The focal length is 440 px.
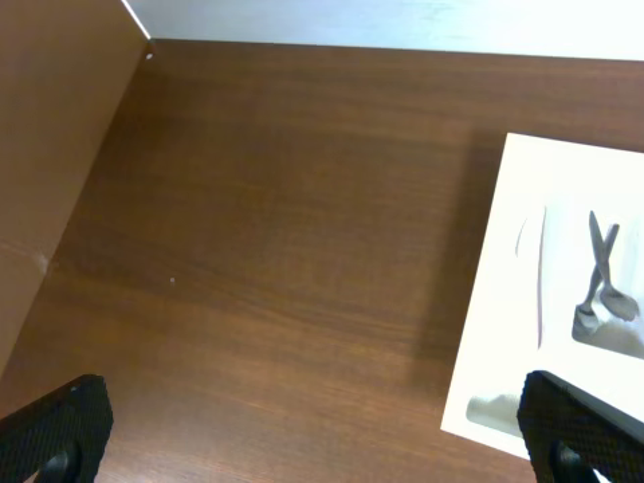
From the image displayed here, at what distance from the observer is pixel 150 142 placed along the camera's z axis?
2.205 feet

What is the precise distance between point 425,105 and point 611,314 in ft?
1.11

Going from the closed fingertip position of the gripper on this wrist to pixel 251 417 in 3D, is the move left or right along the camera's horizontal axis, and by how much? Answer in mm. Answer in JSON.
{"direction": "left", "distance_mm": 79}

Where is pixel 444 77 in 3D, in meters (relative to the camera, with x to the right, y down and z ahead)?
(0.171, -0.229, 0.606)

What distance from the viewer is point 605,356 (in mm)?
405

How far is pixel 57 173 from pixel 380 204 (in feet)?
1.51

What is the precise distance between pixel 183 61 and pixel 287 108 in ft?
0.73

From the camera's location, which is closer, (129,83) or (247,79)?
(247,79)

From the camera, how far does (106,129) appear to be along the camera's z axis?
696 millimetres

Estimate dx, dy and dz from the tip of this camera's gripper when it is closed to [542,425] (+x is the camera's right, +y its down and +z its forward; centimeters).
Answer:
(4.6, 0.3, -0.8)

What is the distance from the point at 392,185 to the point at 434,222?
0.07m

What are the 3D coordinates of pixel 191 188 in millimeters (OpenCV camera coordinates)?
(-188, -76, 626)

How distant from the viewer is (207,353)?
0.54m

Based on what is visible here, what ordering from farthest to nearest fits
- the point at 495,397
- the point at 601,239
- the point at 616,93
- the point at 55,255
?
the point at 55,255, the point at 616,93, the point at 601,239, the point at 495,397

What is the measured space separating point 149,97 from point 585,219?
655 mm

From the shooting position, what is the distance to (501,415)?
440mm

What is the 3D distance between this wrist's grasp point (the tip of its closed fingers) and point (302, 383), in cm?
42.6

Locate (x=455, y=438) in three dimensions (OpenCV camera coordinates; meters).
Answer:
(0.138, 0.204, 0.450)

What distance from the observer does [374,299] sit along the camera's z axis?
1.698 ft

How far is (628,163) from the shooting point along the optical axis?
46.5 cm

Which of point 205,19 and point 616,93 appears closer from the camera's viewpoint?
point 616,93

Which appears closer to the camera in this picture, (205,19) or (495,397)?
(495,397)

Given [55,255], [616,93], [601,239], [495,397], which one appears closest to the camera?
[495,397]

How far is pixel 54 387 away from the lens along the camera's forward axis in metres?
0.56

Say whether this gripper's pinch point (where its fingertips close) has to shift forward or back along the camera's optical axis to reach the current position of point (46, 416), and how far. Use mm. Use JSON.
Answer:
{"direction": "back", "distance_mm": 21}

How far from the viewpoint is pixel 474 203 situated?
53.5cm

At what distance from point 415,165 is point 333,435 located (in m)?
0.34
